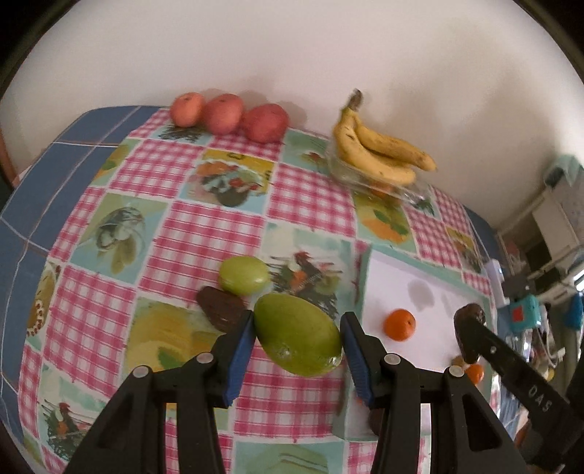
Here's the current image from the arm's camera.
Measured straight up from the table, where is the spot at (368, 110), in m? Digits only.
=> 0.091
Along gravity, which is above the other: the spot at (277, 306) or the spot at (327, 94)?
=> spot at (277, 306)
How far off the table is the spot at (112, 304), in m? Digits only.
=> 0.000
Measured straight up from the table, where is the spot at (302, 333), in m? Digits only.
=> 0.130
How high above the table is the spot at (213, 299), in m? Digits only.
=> 0.024
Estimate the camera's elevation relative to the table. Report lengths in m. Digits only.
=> 0.226
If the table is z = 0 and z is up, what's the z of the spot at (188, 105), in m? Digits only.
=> 0.044
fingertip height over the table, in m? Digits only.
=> 0.099
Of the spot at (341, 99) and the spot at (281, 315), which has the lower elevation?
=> spot at (341, 99)
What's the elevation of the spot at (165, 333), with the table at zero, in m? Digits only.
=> 0.000
